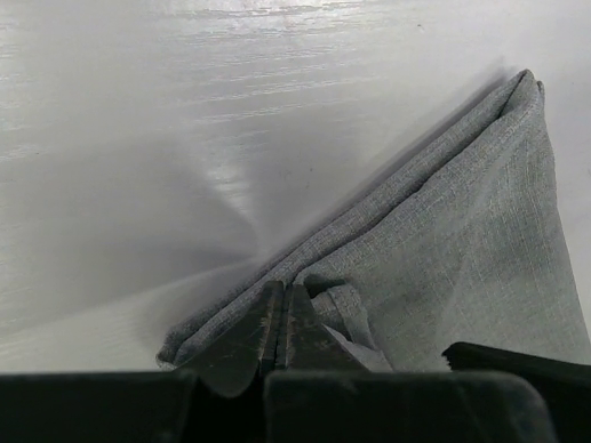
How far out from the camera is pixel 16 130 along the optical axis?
114 mm

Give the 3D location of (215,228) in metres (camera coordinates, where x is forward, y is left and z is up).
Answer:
(0.149, 0.026, -0.003)

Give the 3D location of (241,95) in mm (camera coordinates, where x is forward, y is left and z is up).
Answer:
(135, 16, 37)

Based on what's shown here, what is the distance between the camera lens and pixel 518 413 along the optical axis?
31 millimetres

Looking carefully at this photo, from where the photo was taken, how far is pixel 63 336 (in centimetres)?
14.1

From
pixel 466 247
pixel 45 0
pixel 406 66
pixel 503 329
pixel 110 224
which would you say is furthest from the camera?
pixel 503 329

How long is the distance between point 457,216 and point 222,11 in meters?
0.120

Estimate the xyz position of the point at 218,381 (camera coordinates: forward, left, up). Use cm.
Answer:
(6.9, 1.2, -2.5)

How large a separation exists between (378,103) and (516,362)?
0.100m

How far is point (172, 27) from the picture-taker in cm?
12.0

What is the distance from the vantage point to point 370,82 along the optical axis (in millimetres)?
151

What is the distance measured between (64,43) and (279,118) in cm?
6.1

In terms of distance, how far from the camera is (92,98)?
0.390 feet

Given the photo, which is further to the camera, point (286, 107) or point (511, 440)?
point (286, 107)

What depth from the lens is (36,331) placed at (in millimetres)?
137

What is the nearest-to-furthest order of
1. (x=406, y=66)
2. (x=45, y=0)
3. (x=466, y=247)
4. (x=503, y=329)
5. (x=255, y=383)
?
(x=255, y=383) → (x=45, y=0) → (x=406, y=66) → (x=466, y=247) → (x=503, y=329)

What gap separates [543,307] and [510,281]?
0.128 ft

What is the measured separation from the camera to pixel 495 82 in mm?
174

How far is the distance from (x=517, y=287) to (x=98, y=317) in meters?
0.197

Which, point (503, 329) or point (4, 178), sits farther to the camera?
point (503, 329)

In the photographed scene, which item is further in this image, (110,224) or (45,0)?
(110,224)

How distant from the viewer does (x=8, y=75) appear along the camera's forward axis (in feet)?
0.359

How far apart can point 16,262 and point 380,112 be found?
0.123 m
